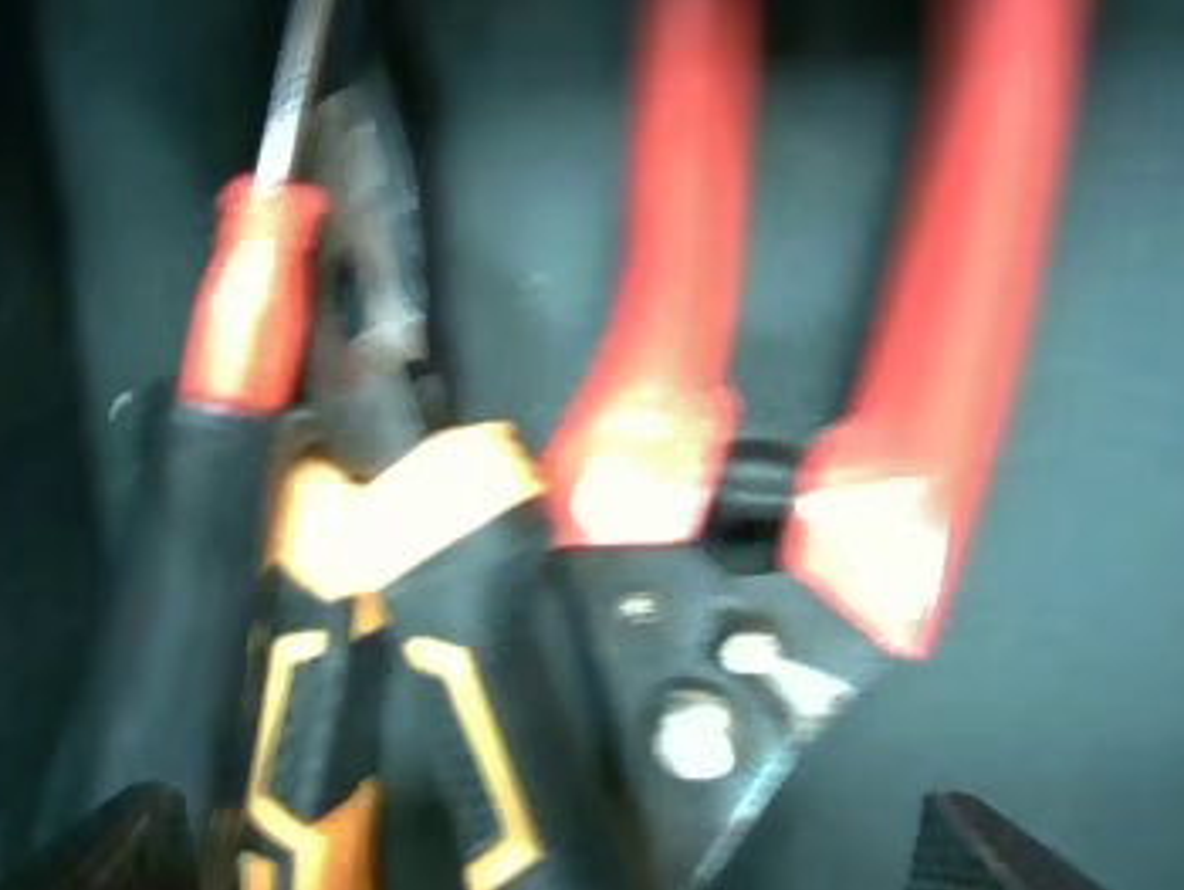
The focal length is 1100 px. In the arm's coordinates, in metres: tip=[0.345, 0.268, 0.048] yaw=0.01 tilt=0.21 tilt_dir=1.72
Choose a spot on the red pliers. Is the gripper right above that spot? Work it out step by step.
Red pliers: at (735, 651)
Going straight down, the gripper lands at: (563, 675)
Offset right in the picture ≈ 0.021 m
Offset up in the picture ≈ 0.000 m
Picture right, in the arm's axes = (cos(yaw), sin(yaw)) = (cos(0.01), sin(0.01)) = (1.000, 0.010)
Picture up, in the arm's axes = (-sin(yaw), cos(yaw)) = (-0.010, 1.000)
Move = offset right × picture right + offset up × picture up = 0.021 × (1.000, 0.010) + 0.000 × (-0.010, 1.000) = (0.021, 0.000) m
New position = tip + move = (0.345, 0.268) + (0.021, 0.000) = (0.366, 0.268) m
Distance to move = √(0.021² + 0.000²) = 0.021 m
Lined up (within 0.02 m)? 0.021 ≥ 0.02, so no
